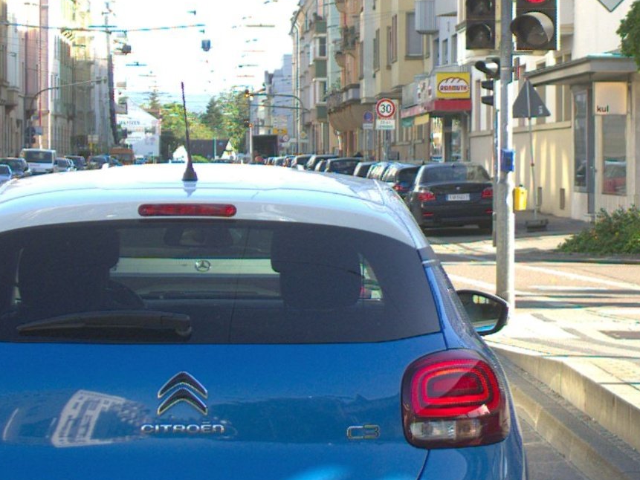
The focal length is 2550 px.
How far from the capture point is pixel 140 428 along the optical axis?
5868mm

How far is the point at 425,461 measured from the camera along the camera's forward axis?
19.5 ft

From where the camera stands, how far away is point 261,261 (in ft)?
20.6

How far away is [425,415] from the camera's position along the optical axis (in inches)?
236

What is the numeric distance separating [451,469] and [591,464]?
6.77 meters

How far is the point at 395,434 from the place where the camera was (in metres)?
5.92

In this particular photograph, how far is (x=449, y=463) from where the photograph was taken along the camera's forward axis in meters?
6.12

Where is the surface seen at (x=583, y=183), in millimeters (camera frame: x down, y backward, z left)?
(-1295, -59201, -6105)

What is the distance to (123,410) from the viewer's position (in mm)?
5856

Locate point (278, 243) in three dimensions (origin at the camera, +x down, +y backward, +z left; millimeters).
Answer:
(8, -6259, 102)

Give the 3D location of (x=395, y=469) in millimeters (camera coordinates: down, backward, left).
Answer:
(527, -5901, -176)

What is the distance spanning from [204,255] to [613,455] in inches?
246

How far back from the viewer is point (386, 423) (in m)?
5.89

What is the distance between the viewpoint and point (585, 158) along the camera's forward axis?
5892cm
